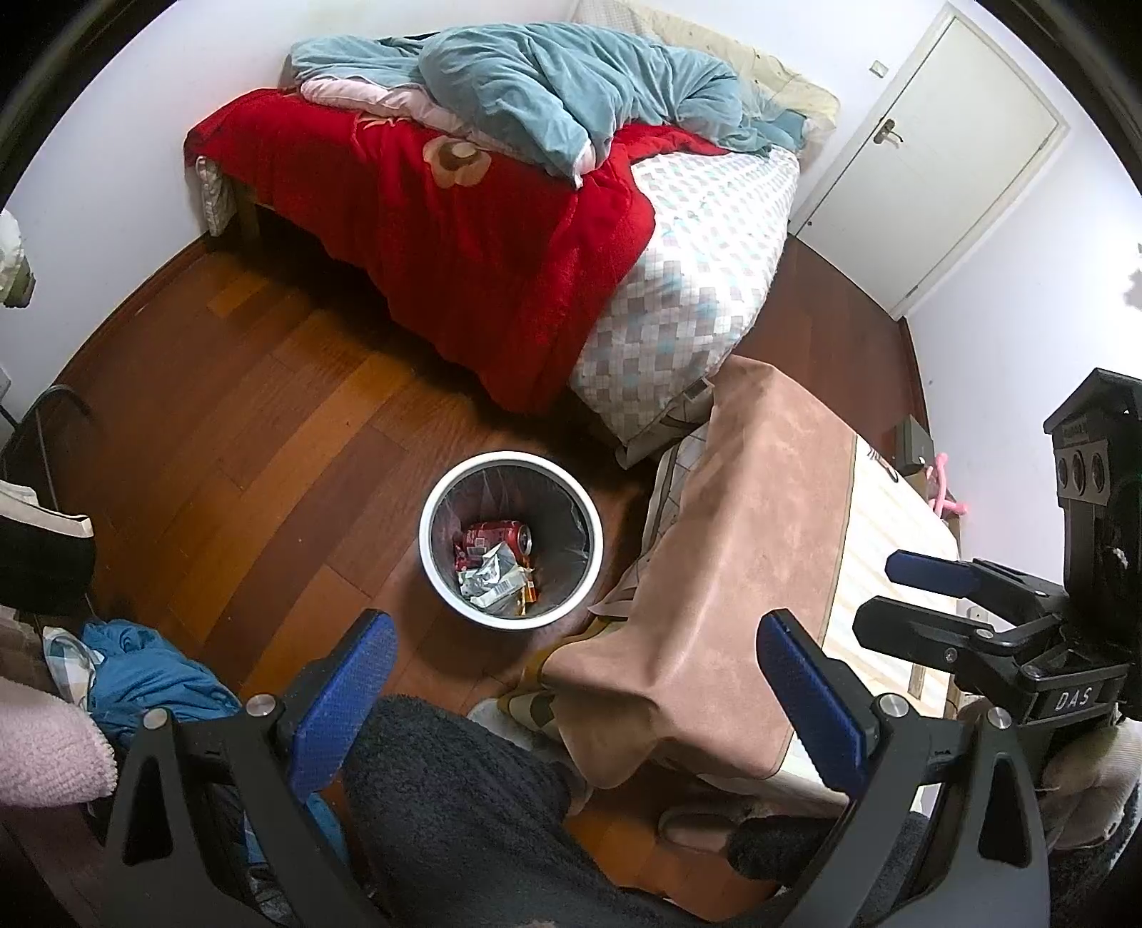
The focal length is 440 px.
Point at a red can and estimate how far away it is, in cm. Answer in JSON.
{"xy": [482, 536], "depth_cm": 72.8}
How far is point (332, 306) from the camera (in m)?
0.965
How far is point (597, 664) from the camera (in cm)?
43.8
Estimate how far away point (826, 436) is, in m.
0.615
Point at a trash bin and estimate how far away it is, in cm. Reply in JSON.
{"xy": [501, 485], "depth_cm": 66.7}
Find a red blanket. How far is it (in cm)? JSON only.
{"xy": [497, 262], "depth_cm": 66.3}
